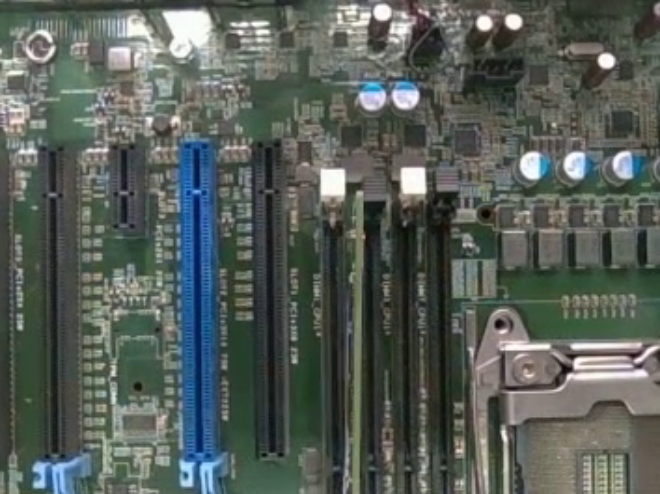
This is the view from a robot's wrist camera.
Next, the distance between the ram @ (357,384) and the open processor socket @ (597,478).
7.6 centimetres
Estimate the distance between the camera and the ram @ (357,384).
21.3 centimetres
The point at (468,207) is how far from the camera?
22.1 centimetres
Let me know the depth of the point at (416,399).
21.5 centimetres
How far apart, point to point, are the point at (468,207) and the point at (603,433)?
7.7 centimetres
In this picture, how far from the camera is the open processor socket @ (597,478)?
21.2 centimetres
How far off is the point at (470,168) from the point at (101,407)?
13.1 centimetres
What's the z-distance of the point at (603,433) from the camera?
21.2 centimetres
